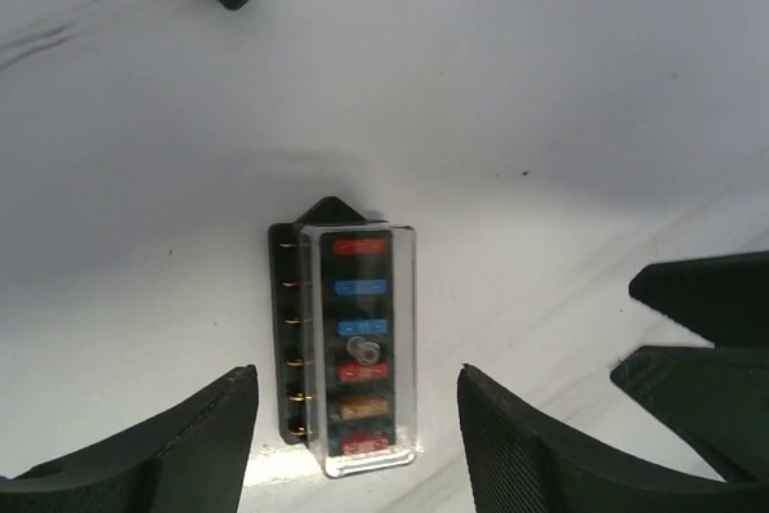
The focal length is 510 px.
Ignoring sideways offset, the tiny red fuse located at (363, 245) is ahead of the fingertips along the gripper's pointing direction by 2.2 inches.
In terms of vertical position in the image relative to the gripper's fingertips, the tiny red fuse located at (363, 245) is further up.
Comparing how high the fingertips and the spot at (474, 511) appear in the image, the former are higher.
